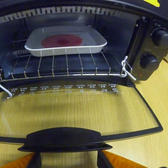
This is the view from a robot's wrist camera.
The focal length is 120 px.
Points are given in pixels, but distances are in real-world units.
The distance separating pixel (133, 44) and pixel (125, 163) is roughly 19 centimetres.
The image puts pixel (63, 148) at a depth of 12 centimetres.
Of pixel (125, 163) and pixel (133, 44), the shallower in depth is pixel (125, 163).
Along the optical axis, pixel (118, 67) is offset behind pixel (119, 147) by 6 centimetres.
